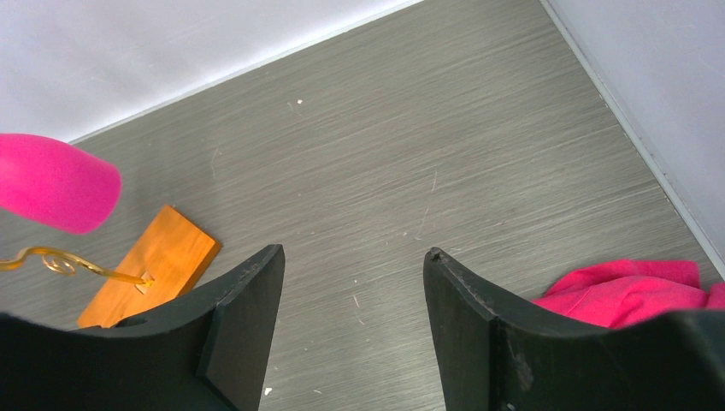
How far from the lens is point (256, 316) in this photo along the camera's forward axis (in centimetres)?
11.1

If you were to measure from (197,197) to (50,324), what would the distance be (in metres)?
0.298

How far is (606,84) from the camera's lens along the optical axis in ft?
1.556

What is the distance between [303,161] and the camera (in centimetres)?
55.3

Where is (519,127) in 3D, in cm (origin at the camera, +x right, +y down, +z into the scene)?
(21.3, -11.0, 48.7)

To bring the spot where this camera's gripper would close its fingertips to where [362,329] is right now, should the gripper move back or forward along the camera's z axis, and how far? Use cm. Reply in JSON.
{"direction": "forward", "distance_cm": 29.9}

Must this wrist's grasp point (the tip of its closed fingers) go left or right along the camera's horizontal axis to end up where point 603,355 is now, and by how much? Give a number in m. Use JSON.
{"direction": "right", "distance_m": 0.033}

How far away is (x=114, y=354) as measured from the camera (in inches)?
1.88

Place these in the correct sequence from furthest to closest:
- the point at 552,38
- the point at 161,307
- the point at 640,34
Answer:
1. the point at 552,38
2. the point at 640,34
3. the point at 161,307

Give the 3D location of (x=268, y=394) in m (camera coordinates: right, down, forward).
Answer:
(-0.110, 0.225, 0.450)

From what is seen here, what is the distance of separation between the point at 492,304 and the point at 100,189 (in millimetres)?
396

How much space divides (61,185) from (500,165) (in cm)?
47.5

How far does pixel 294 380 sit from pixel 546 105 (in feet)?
1.568

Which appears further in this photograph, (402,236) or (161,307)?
(402,236)

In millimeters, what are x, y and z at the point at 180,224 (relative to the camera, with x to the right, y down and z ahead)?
(-262, 22, 544)

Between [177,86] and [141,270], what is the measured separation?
33.8cm

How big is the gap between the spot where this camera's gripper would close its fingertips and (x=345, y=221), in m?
0.354

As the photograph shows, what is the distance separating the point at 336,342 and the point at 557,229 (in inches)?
11.63

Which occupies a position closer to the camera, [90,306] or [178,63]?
[90,306]

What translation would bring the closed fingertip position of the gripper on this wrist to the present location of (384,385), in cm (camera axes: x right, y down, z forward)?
(3.3, 18.2, 27.1)

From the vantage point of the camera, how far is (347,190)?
0.518 m

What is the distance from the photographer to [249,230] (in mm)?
536

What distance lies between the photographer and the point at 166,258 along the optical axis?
531mm

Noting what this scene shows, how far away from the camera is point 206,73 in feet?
2.149

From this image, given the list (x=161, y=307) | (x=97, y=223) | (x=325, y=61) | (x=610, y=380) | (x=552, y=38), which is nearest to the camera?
(x=610, y=380)

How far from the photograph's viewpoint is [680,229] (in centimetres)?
40.1

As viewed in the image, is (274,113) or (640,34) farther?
(274,113)
